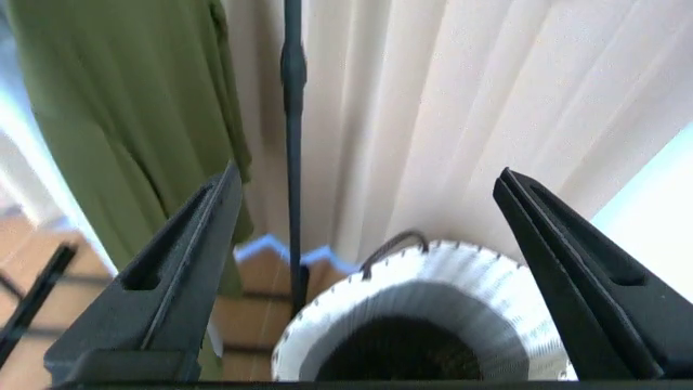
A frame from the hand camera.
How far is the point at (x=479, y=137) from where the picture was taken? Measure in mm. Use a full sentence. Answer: The estimated depth of the point at (x=479, y=137) from the camera is 782 mm.
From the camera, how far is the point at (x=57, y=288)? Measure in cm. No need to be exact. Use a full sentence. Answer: The camera sees the point at (x=57, y=288) at a depth of 95 cm.
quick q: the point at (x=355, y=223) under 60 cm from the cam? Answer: No
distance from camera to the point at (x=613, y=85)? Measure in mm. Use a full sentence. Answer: The distance from the camera to the point at (x=613, y=85) is 642 mm.
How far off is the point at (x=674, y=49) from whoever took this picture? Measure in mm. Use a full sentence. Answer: The range from the camera to the point at (x=674, y=49) is 581 mm.
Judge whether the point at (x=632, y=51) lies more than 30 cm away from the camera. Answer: Yes
